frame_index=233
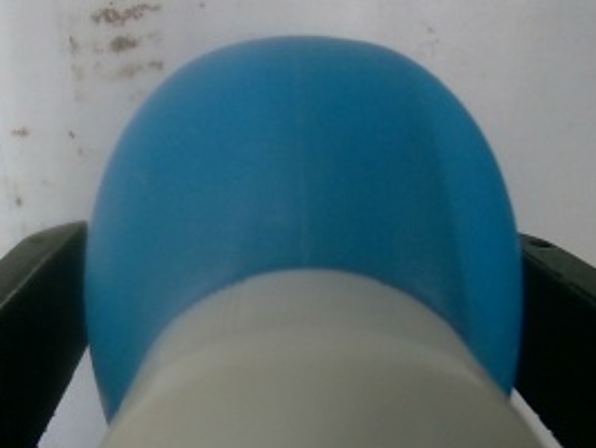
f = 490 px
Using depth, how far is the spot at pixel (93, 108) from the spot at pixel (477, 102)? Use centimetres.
From the spot at pixel (93, 108) to the spot at pixel (477, 102) it is 15.9 centimetres.
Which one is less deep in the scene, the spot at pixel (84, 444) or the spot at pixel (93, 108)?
When the spot at pixel (84, 444) and the spot at pixel (93, 108) are compared by distance to the camera, the closer is the spot at pixel (93, 108).
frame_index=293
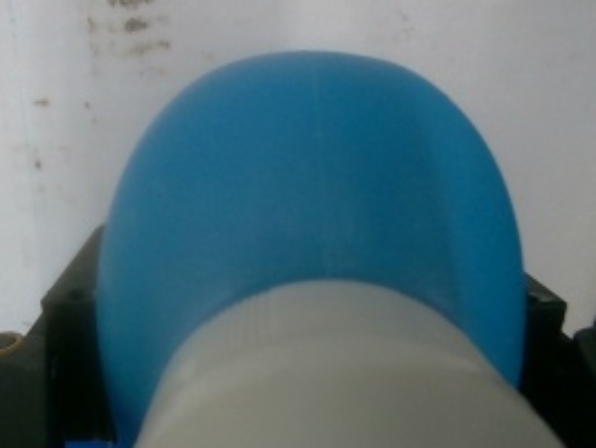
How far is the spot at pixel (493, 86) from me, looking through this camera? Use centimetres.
The z-distance from the camera to the spot at pixel (493, 86) is 23.8 centimetres.
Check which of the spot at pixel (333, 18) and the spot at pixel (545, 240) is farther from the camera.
Of the two, the spot at pixel (333, 18) and the spot at pixel (545, 240), the farther is the spot at pixel (545, 240).
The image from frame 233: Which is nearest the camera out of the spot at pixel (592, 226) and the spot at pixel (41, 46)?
For the spot at pixel (592, 226) versus the spot at pixel (41, 46), closer to the camera is the spot at pixel (41, 46).
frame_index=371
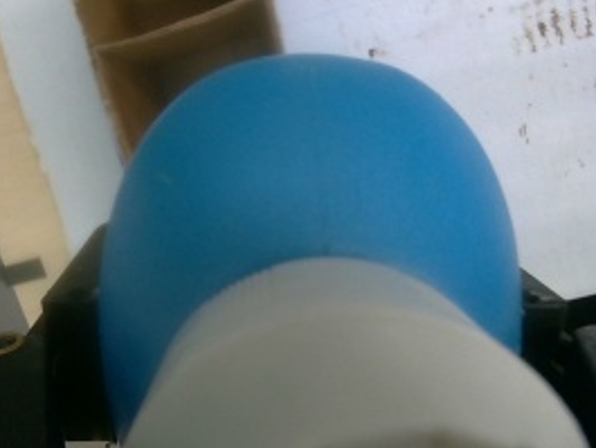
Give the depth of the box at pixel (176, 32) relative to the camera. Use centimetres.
The photo places the box at pixel (176, 32) at a depth of 25.5 centimetres.
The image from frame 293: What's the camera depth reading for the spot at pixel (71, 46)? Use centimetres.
The distance from the camera to the spot at pixel (71, 46) is 22.2 centimetres.
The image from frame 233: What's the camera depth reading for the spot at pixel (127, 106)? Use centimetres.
Seen from the camera, the spot at pixel (127, 106) lies at a depth of 20.1 centimetres.
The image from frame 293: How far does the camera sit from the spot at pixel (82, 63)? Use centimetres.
The z-distance from the camera to the spot at pixel (82, 63) is 22.5 centimetres.
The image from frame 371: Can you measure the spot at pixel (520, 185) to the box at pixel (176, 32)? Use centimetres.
The real-world distance between the spot at pixel (520, 185) and the box at pixel (176, 32) is approximately 32.9 centimetres.
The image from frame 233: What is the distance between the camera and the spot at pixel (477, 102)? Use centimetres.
The range from the camera to the spot at pixel (477, 102) is 20.9 centimetres.
